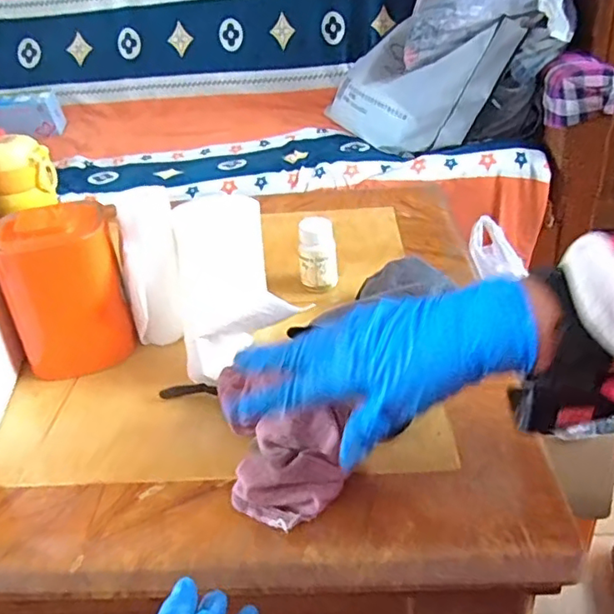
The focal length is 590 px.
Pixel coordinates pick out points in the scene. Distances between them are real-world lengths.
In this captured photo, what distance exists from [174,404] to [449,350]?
0.903 feet

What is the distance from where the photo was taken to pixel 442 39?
1.238 meters

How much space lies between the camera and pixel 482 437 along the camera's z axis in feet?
1.556

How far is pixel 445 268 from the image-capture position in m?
0.722

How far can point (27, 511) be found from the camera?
467 mm

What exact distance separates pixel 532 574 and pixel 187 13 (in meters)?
1.522

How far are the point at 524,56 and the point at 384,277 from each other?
0.850m

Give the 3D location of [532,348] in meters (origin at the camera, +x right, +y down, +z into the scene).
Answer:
(0.135, 0.024, 0.355)

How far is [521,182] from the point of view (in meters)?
1.219

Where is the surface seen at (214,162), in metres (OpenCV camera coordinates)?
(-0.215, -0.337, 1.353)

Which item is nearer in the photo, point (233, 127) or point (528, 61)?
point (528, 61)

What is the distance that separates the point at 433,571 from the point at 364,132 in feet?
3.536

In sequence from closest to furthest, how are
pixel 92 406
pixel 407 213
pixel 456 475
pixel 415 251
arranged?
pixel 456 475 < pixel 92 406 < pixel 415 251 < pixel 407 213

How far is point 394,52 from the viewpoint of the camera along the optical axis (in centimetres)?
141.1

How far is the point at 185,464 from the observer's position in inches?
19.16

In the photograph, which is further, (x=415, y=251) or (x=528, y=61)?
(x=528, y=61)

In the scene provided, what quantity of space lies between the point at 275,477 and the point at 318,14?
1.397 m

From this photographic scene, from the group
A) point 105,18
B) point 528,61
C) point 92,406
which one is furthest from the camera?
point 105,18

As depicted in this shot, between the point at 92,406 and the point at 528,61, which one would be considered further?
the point at 528,61

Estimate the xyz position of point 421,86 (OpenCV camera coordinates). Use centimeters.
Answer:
(25.2, -48.3, 124.9)

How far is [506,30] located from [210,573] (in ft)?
3.754

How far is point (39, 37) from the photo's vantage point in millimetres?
1552

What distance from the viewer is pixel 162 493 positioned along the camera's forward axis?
469mm
